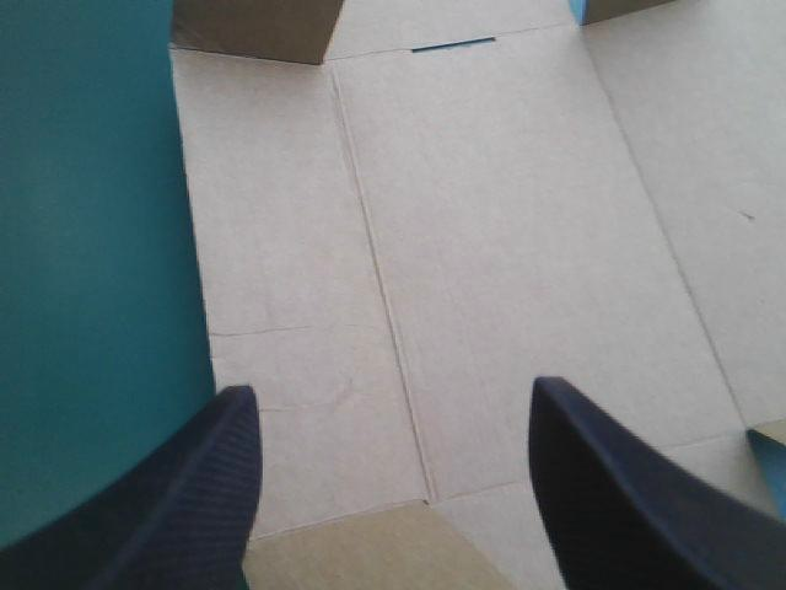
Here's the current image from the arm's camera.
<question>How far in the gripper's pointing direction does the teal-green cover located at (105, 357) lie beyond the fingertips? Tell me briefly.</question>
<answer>About 18.6 centimeters along the axis.</answer>
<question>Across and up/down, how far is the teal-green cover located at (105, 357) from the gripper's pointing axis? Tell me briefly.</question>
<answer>Go 15.0 centimeters left and 8.9 centimeters down.</answer>
